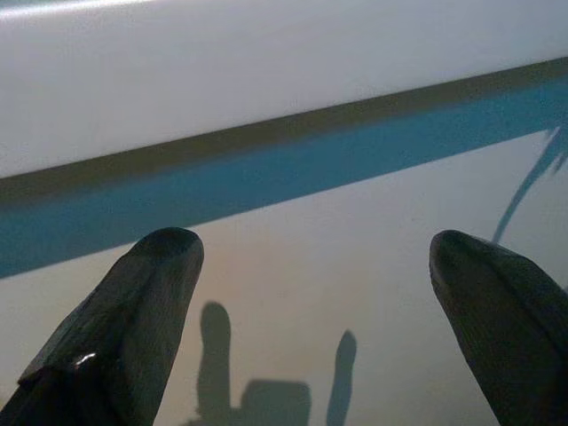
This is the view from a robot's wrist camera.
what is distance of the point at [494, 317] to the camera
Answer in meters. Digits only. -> 0.072
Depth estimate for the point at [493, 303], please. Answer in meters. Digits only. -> 0.073
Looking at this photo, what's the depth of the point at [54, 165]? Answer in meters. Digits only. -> 0.087
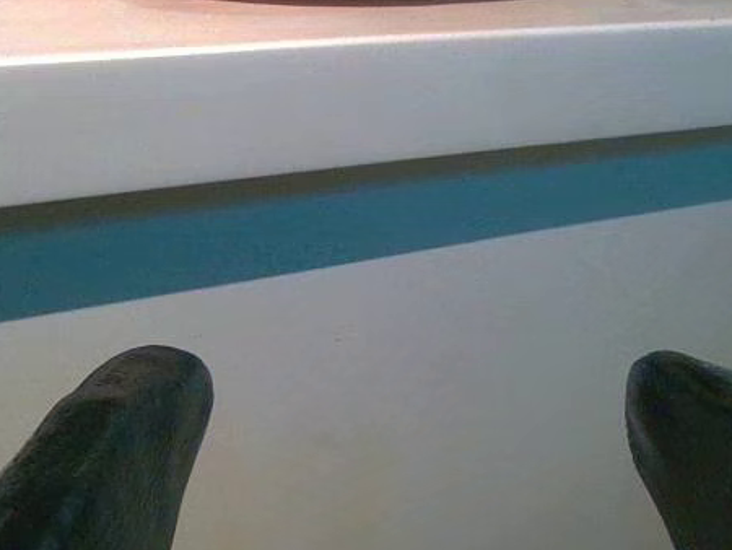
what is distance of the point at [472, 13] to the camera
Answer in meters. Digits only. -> 0.210
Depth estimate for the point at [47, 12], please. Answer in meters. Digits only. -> 0.201
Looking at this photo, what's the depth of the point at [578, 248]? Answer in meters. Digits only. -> 0.270
